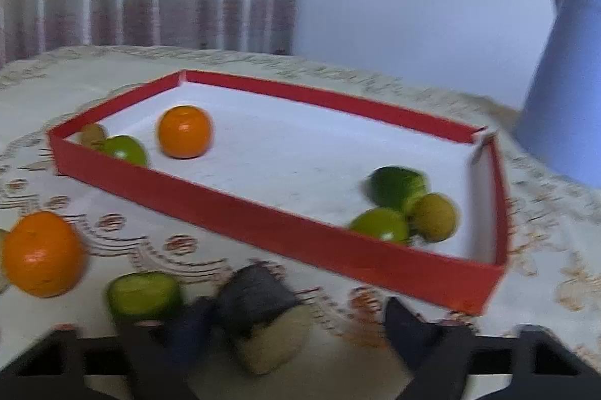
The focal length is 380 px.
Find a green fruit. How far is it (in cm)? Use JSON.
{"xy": [398, 188], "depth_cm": 22.6}
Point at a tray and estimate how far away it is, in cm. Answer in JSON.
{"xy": [277, 184], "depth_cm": 25.9}
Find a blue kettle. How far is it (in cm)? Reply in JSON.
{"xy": [578, 122], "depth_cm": 31.7}
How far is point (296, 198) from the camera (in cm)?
24.7
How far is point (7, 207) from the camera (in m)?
0.207
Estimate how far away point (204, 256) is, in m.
0.195
